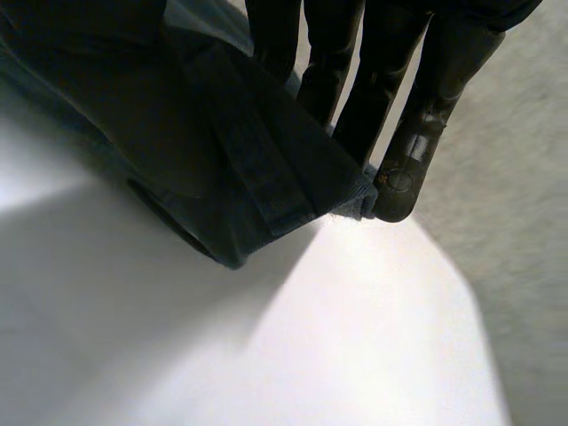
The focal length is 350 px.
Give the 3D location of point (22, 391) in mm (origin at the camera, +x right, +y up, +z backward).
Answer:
(-77, -54, -103)

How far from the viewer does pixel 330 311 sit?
0.816 ft

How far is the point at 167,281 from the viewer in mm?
163

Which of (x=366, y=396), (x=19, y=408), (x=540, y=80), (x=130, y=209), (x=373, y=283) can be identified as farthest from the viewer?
(x=540, y=80)

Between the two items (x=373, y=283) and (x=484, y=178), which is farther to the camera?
(x=484, y=178)

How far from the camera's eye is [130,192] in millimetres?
179

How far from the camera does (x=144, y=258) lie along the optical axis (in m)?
0.162

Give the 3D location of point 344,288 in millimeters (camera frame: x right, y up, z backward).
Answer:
(52, -64, -282)

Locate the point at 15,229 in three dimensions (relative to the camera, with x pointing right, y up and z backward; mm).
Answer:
(-99, -7, -129)

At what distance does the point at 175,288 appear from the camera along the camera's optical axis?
16.4 centimetres

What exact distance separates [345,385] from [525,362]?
506mm

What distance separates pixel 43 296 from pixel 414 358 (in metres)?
0.286

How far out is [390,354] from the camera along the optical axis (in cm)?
27.6

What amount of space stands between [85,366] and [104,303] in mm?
24

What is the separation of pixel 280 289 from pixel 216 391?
0.083 metres

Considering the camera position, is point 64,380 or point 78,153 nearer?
point 64,380

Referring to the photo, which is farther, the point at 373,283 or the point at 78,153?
the point at 373,283

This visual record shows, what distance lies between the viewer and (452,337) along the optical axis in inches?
15.90

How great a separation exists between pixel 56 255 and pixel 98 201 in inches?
1.46

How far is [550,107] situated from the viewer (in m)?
0.489

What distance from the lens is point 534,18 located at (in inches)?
18.29

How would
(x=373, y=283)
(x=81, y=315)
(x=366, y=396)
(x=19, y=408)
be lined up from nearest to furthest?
(x=19, y=408)
(x=81, y=315)
(x=366, y=396)
(x=373, y=283)
